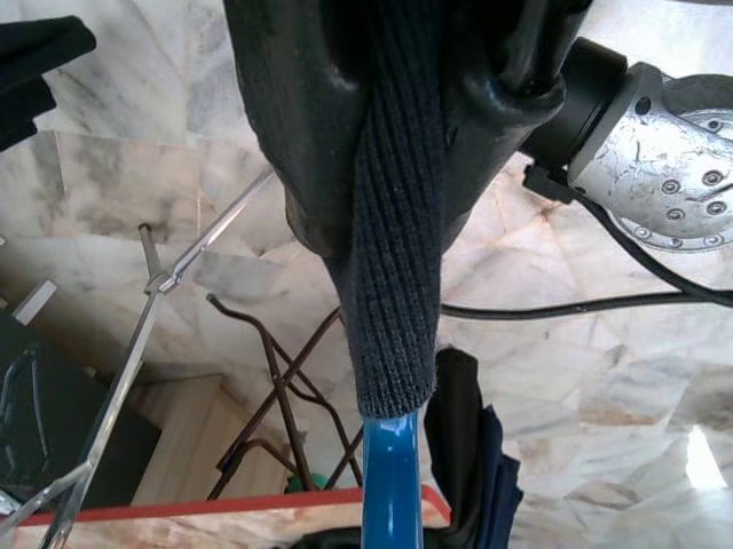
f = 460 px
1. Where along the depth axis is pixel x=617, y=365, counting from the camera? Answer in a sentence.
Seen from the camera, pixel x=617, y=365 lies at a depth of 53.5 in.
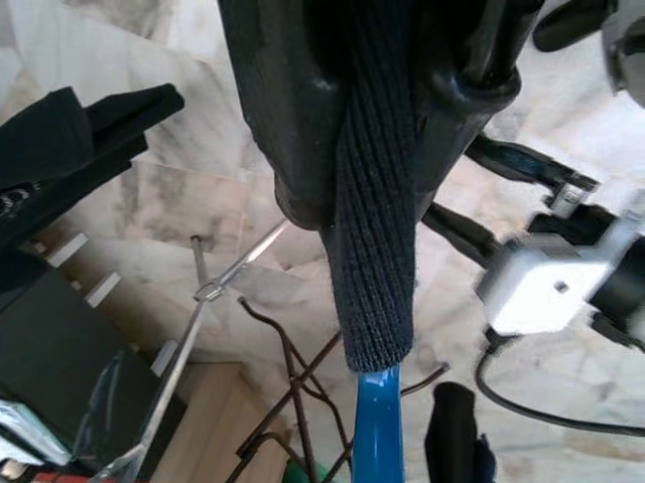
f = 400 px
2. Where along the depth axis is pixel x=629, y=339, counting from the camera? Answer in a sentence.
Seen from the camera, pixel x=629, y=339 lies at a depth of 8.9 in.
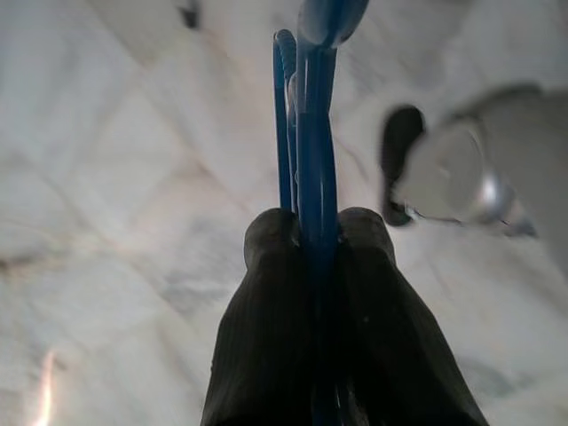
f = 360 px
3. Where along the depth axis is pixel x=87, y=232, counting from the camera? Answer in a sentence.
Seen from the camera, pixel x=87, y=232 lies at a depth of 26.5 in.
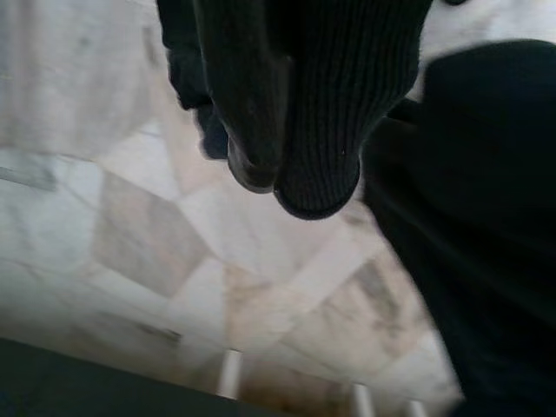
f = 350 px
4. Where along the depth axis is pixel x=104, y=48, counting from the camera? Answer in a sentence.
Seen from the camera, pixel x=104, y=48 lies at a depth of 25.2 in.
